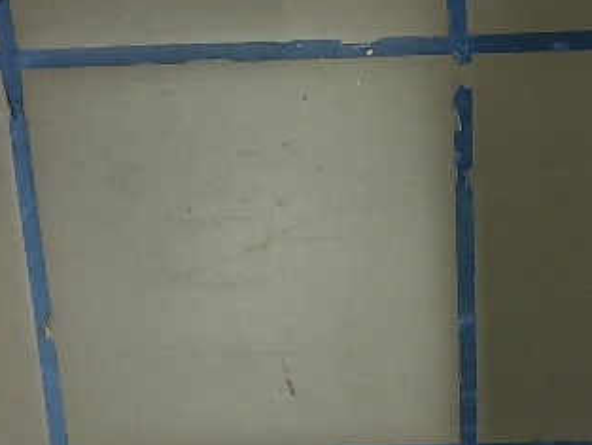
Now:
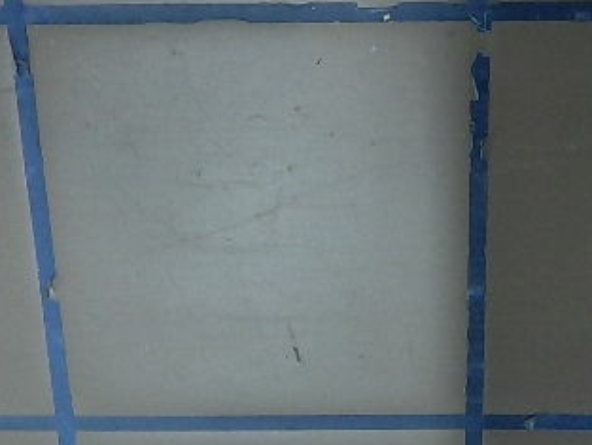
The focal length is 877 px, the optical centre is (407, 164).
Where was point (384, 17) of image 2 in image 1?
[367, 53]
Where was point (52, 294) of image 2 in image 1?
[47, 334]
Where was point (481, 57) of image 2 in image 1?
[463, 89]
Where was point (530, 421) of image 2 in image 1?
out of view
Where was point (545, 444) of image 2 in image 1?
out of view
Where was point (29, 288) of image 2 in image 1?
[25, 328]
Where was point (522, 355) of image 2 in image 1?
[515, 382]
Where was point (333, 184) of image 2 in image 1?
[322, 217]
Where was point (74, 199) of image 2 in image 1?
[69, 239]
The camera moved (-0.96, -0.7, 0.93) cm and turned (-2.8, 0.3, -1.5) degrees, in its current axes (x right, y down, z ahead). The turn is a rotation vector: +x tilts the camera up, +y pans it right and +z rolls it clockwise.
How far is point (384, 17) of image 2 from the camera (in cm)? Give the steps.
Same point in image 1: (367, 53)
Lens distortion: small
With the camera's turn undone = (367, 53) rotated by (2.8, -0.3, 1.5) degrees = (366, 8)
Disparity in x = 366 - 384 = -18 px
Pixels from centre = 366 - 407 = -41 px
Depth = (focal length × move right - pixels from centre × move ahead) / disparity = (877 × (-0.96) - (-41) × 0.93) / (-18) = (-841.92 - (-38.13)) / (-18) = -803.79 / (-18) = 44.7 cm
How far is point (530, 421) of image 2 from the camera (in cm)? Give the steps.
Same point in image 1: out of view, so can't triangulate
Depth by eye ≈ 51.7 cm
